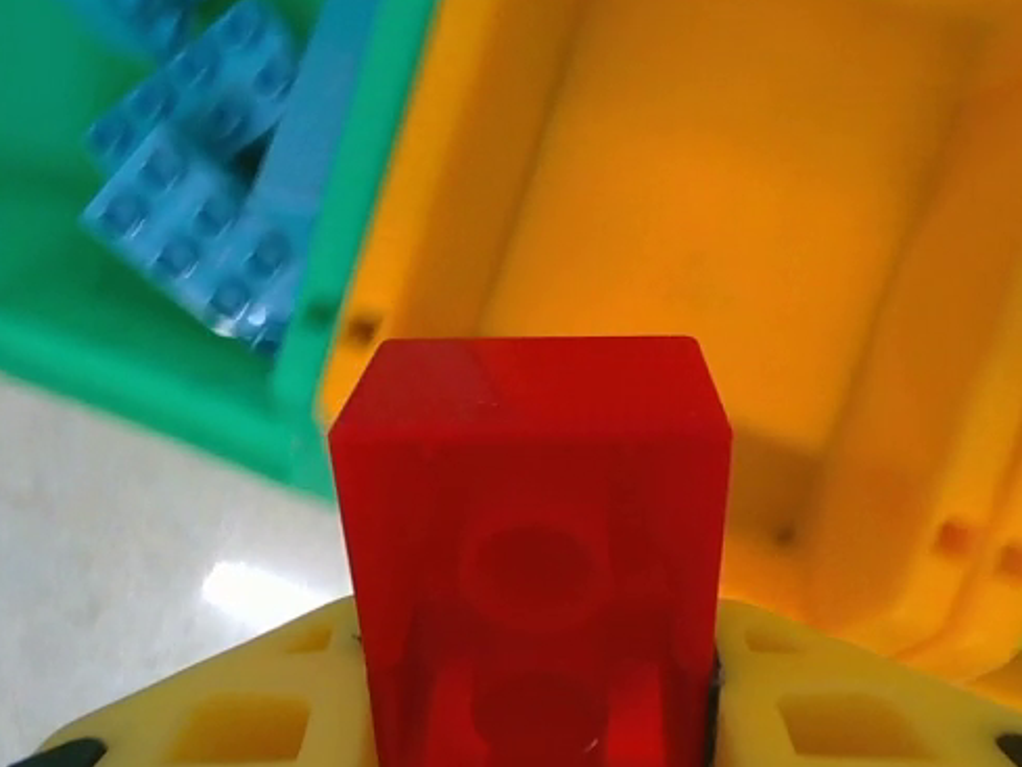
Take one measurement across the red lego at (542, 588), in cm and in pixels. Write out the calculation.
Actual size ~ 2.8 cm
Endpoints: (356, 588), (715, 588)
Apparent size = 715 - 356 = 359 px
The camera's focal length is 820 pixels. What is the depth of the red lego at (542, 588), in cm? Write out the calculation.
Distance from the camera = focal length * actual size / apparent size = 820 * 2.8 / 359 = 6.4 cm
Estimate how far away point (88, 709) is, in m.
0.266
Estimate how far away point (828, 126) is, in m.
0.209
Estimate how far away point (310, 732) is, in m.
0.064
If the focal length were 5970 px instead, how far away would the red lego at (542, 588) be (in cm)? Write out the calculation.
Distance from the camera = focal length * actual size / apparent size = 5970 * 2.8 / 359 = 46.6 cm
